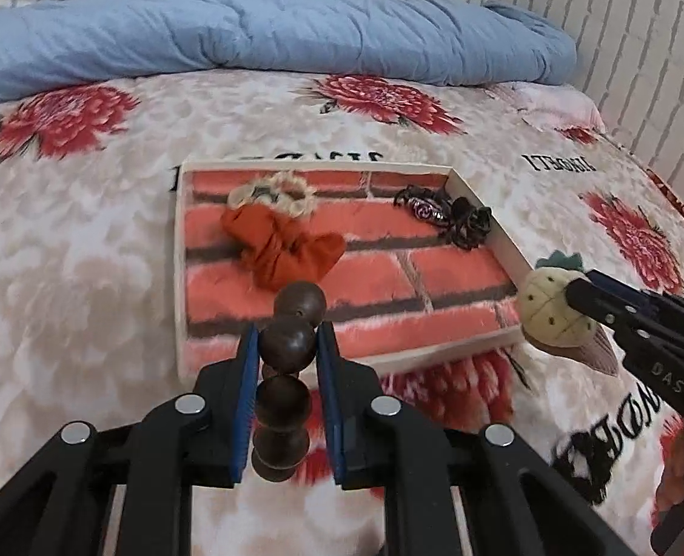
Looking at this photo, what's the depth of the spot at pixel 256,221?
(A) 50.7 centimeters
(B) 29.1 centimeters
B
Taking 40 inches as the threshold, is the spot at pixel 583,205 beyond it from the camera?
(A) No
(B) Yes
A
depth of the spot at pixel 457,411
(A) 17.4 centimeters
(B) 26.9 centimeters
B
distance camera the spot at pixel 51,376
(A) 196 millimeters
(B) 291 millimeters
A
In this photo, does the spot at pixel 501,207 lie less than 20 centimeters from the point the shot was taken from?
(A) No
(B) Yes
A
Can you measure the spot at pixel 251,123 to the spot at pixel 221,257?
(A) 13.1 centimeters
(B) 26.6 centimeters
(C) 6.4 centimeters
B
